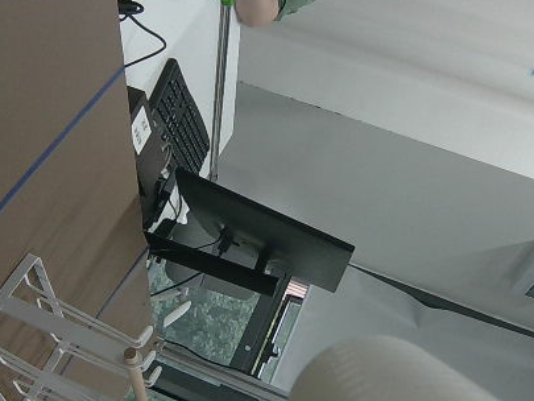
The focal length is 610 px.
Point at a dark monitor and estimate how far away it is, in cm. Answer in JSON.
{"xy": [313, 256], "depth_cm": 108.0}
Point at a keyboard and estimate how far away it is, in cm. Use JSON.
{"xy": [181, 128], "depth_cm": 129.9}
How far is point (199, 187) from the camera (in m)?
1.00
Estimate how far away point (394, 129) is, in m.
2.31
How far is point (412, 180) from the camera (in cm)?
244.9
